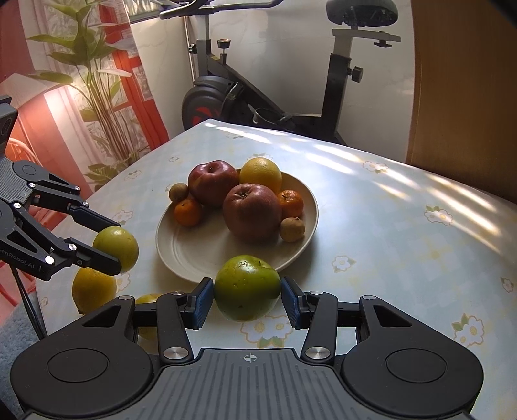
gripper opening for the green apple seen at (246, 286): 4.0 centimeters
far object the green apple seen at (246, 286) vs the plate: the plate
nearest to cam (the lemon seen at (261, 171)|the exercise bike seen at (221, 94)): the lemon
